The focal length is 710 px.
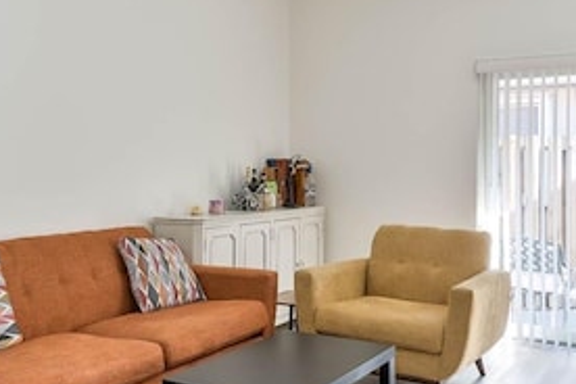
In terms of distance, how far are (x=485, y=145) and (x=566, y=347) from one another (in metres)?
1.44

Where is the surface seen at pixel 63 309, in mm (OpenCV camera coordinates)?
(-1105, 573, 3531)

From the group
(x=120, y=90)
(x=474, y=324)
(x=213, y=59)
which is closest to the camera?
(x=474, y=324)

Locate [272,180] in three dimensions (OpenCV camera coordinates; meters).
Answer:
(-0.12, -0.09, 5.35)

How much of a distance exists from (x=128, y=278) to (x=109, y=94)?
3.61 ft

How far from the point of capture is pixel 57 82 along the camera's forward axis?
3859mm

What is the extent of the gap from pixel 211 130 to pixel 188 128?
24cm

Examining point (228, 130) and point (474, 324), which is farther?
point (228, 130)

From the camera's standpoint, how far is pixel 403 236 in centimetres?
442

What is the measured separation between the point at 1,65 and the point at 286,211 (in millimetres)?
2332

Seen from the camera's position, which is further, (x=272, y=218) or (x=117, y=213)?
(x=272, y=218)

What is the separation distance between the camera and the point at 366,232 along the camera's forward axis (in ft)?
18.2

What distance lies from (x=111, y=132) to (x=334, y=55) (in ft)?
7.00

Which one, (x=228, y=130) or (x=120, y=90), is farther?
(x=228, y=130)

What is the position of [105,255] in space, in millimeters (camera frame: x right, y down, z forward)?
(-991, 338, 3875)

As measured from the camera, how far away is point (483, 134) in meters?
5.03

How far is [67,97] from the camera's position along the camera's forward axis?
12.9 ft

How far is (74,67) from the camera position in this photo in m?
3.96

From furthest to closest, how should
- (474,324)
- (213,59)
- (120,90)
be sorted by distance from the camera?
(213,59) → (120,90) → (474,324)

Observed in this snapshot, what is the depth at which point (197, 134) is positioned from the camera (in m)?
4.88

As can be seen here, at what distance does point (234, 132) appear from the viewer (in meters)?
5.24

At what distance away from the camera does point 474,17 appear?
5014mm

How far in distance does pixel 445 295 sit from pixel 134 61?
2329 millimetres
